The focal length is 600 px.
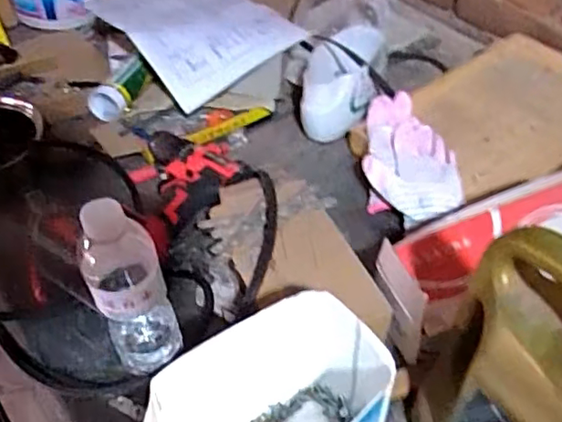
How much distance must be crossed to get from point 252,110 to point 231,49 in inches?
3.58

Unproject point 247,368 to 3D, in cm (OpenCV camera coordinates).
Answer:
(-2.8, 13.4, 50.5)

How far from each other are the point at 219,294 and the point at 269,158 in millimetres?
245

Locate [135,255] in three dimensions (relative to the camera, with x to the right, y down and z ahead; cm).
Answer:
(-12.6, 3.9, 52.7)

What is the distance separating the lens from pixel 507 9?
96.8cm

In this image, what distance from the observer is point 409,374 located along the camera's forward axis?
566 mm

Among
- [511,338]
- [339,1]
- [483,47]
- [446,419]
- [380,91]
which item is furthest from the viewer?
[339,1]

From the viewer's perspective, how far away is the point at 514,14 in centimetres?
95.9

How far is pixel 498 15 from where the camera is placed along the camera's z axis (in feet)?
3.27

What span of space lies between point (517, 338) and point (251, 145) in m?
0.54

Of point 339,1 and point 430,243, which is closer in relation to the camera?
point 430,243

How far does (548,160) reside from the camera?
77.4 cm

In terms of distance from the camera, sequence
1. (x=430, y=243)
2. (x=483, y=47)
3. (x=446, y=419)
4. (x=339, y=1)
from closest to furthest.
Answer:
(x=446, y=419) < (x=430, y=243) < (x=483, y=47) < (x=339, y=1)

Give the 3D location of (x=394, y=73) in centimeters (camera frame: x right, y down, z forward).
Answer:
(18.3, -21.9, 96.1)

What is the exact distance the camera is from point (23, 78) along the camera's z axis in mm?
942

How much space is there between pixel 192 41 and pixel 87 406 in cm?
47.6

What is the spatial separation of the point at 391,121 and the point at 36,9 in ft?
2.06

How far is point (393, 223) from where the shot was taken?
0.75 m

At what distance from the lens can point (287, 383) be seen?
0.55 meters

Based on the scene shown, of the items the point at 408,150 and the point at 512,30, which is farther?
the point at 512,30

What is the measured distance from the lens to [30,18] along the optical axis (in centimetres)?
102.1

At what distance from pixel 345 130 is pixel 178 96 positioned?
235 millimetres
